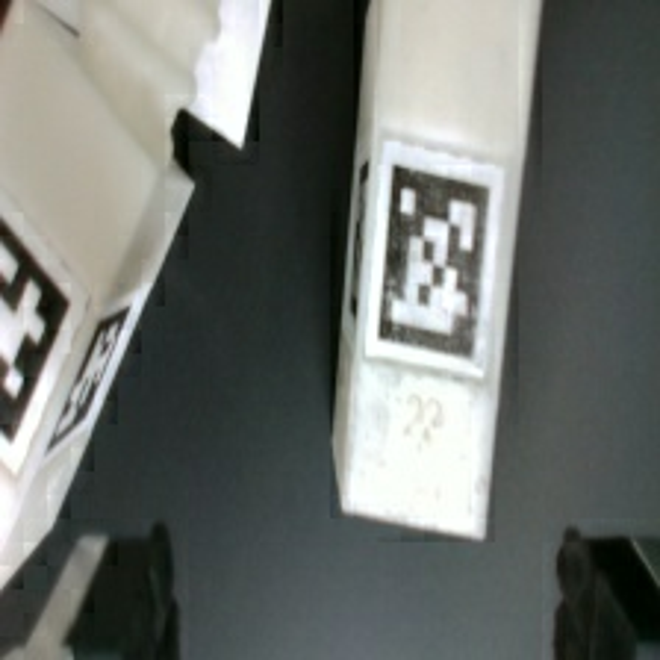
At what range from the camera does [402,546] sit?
13.0cm

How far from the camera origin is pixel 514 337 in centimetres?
12.8

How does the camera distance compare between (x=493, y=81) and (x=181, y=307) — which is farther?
(x=181, y=307)

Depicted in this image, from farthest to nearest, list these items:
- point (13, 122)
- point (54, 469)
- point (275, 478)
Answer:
point (275, 478) → point (54, 469) → point (13, 122)

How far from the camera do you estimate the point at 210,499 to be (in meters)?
0.12

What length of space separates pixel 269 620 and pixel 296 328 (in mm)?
46

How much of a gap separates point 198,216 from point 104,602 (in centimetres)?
6.2

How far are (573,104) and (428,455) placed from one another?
70 millimetres

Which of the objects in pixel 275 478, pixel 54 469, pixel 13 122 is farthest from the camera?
pixel 275 478

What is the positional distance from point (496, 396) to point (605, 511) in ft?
0.20

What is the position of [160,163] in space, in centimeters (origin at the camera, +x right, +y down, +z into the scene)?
(-3.4, -1.8, 9.2)

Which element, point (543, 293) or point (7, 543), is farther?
point (543, 293)

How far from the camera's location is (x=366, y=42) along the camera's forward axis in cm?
11.3

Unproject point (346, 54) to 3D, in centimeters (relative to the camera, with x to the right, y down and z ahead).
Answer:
(0.3, -3.8, 11.8)

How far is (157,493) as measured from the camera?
0.12 m

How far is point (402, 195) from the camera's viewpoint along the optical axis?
92mm

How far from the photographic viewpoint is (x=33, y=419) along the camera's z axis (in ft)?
0.30

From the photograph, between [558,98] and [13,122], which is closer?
[13,122]

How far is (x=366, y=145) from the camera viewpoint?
98 mm

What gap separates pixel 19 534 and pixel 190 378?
0.04 meters

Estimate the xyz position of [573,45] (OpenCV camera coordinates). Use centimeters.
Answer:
(6.2, -4.1, 12.2)

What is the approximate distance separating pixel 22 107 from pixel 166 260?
3.9 cm

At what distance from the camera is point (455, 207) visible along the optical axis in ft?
0.30
